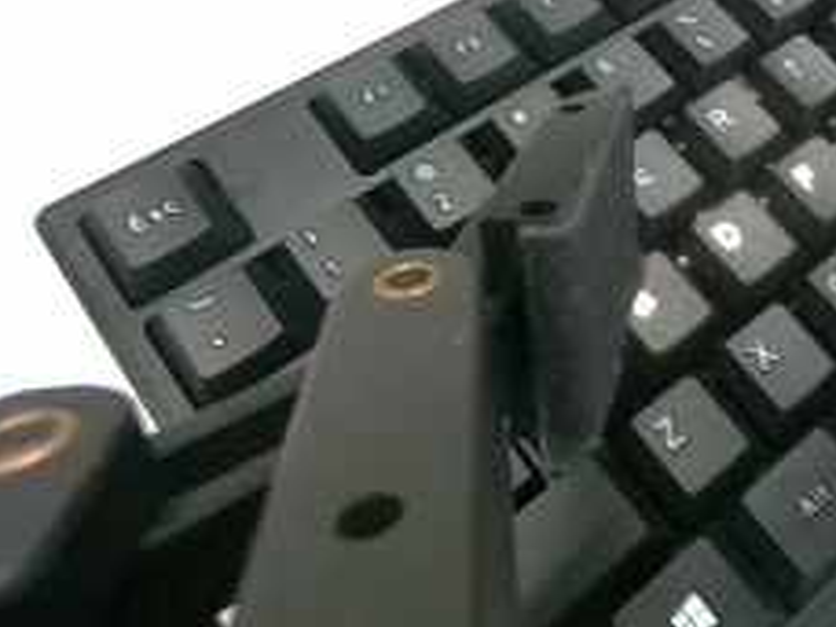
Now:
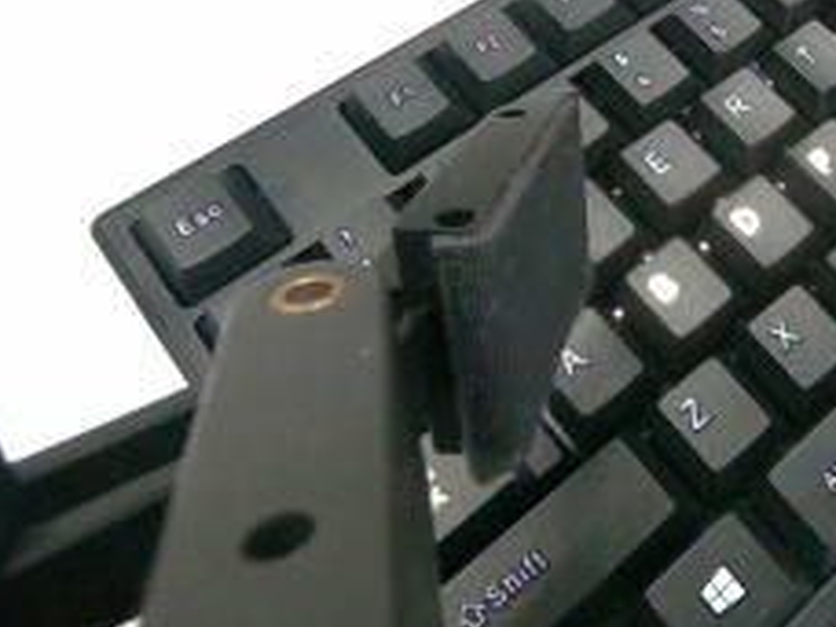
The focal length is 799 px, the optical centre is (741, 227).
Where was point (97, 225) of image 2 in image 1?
[42, 217]
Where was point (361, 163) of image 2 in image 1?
[330, 162]
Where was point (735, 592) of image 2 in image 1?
[706, 620]
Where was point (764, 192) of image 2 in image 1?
[746, 207]
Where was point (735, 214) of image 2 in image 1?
[716, 229]
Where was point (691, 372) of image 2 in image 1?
[666, 390]
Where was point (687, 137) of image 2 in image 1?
[670, 148]
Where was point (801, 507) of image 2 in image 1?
[776, 533]
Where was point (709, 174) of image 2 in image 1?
[691, 187]
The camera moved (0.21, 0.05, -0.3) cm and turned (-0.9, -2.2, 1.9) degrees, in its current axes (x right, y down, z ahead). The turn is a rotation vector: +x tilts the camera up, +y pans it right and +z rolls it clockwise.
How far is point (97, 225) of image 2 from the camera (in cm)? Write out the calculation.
Match in image 1: (42, 217)
Lens distortion: too large to triangulate
Depth ≈ 12.8 cm
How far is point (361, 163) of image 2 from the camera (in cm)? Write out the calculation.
Match in image 1: (330, 162)
Lens distortion: small
Without the rotation = (330, 162) rotated by (0.9, 2.2, -1.9) degrees = (365, 164)
Shift in x = 365 - 361 = 4 px, too small to triangulate
Depth ≈ 13.9 cm
